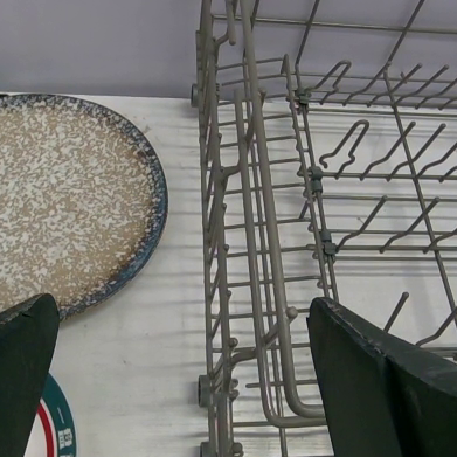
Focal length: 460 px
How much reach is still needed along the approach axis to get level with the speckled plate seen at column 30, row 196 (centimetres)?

25.4 centimetres

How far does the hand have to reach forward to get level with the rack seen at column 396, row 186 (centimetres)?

29.7 centimetres

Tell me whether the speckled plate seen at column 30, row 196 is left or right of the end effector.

left

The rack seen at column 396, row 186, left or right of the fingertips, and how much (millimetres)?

right: 223 millimetres

